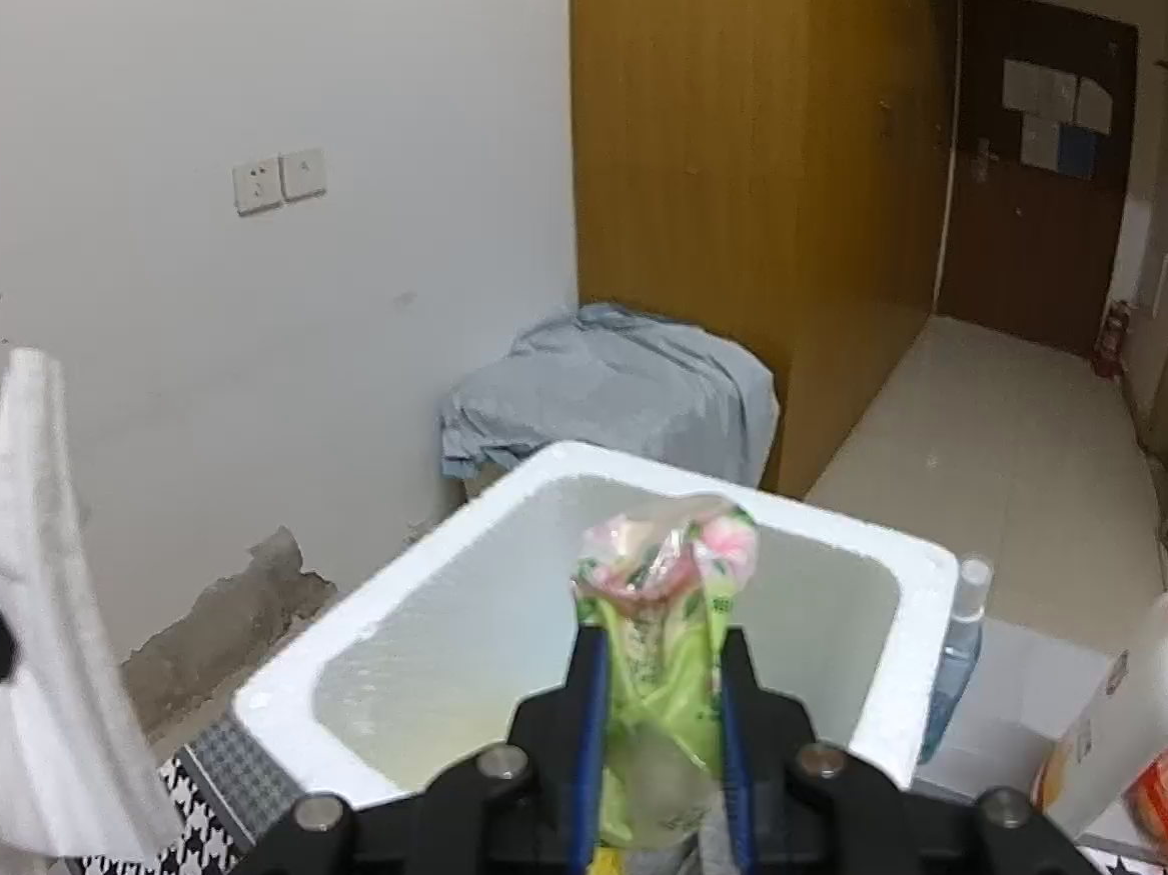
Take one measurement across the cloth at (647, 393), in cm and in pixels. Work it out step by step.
Actual size: about 68.4 cm
Edges: (456, 388), (774, 397)
Size in the image = sqrt((774 - 456)^2 + (397 - 388)^2) = 318 px
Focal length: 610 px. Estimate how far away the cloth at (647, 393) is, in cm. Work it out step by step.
Distance from the camera = focal length * actual size / size in the image = 610 * 68.4 / 318 = 131.2 cm
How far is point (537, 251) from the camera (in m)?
1.355
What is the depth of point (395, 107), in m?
0.887
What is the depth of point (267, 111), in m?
0.687
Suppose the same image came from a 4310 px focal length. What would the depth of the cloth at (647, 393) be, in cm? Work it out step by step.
Distance from the camera = focal length * actual size / size in the image = 4310 * 68.4 / 318 = 927.1 cm
